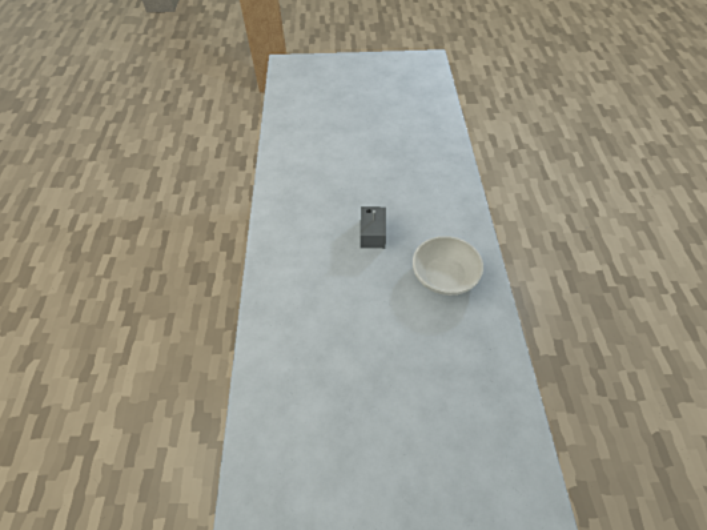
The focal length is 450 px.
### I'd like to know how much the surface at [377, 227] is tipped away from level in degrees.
0 degrees.

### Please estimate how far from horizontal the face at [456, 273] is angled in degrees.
0 degrees.

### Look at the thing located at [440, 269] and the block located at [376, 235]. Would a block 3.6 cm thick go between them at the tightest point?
Yes.

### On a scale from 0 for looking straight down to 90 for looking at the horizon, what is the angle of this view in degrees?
37 degrees.

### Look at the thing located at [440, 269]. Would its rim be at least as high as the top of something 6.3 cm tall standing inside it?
No.

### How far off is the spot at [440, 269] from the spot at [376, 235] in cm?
14.5 cm.

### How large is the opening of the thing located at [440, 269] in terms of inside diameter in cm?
12.8 cm.

